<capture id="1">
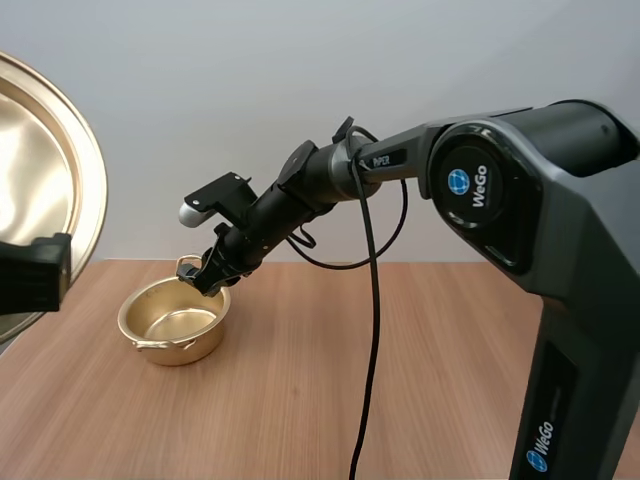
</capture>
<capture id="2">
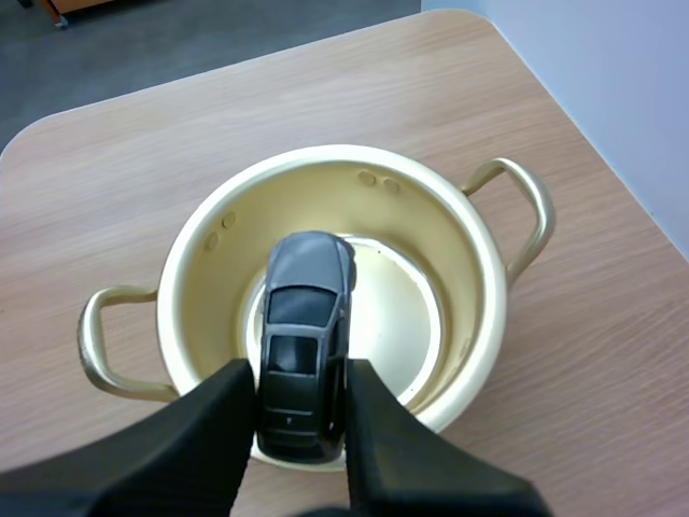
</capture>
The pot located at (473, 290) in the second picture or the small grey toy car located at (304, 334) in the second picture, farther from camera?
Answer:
the pot
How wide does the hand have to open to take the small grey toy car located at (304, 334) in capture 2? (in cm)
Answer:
2.3 centimeters
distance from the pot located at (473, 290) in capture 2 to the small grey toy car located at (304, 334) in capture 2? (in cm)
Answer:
11.6 centimeters
